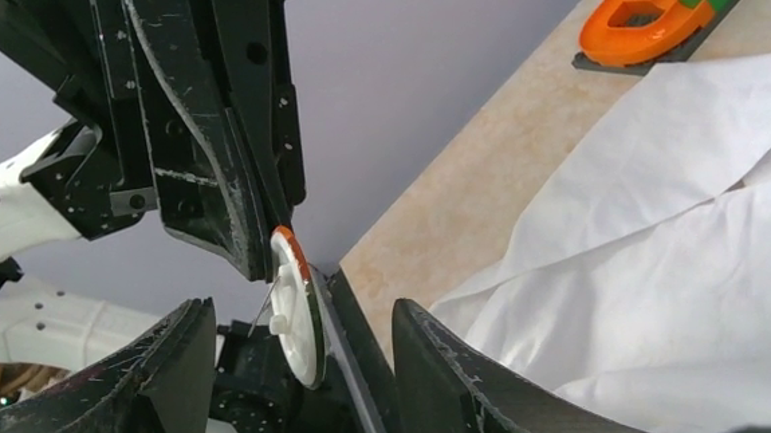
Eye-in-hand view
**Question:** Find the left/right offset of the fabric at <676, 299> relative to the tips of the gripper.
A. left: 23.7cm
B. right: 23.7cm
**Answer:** B. right: 23.7cm

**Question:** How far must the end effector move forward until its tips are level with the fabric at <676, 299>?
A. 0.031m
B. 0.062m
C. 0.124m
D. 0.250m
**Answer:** C. 0.124m

